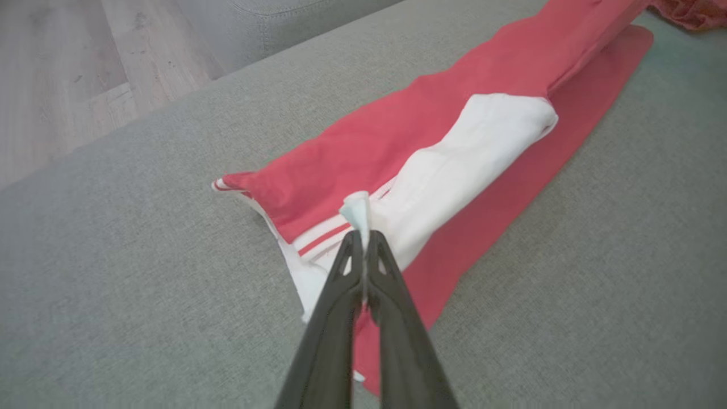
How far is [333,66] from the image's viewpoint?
27.6cm

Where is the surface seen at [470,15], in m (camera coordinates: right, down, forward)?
(0.122, -0.229, 0.309)

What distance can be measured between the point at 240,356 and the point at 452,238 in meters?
0.143

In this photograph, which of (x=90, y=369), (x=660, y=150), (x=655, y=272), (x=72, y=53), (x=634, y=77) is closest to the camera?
(x=90, y=369)

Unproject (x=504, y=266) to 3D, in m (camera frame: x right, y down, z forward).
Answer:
(0.090, 0.031, 0.176)

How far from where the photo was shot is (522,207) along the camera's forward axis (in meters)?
0.189

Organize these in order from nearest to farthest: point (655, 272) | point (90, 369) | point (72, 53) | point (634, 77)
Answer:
point (90, 369)
point (655, 272)
point (634, 77)
point (72, 53)

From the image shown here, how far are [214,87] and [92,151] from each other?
12.8 centimetres

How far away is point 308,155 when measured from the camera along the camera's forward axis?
0.177 metres

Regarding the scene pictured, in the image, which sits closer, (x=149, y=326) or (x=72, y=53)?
(x=149, y=326)

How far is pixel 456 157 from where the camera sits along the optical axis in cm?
13.5

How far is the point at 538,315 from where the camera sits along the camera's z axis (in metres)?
0.165

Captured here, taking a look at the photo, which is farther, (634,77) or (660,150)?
(634,77)

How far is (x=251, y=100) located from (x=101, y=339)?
0.709 ft

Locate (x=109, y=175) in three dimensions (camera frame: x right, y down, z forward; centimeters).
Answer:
(-21.4, -3.5, 22.6)

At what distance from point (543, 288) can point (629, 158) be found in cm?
14.1

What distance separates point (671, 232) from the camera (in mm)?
190

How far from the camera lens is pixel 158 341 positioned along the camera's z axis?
6.31 inches

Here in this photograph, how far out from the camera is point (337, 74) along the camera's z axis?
267mm

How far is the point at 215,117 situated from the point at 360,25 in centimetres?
20.2

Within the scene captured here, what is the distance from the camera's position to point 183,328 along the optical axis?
16.3 cm

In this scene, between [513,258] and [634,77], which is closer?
[513,258]

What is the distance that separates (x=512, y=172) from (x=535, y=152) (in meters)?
0.029
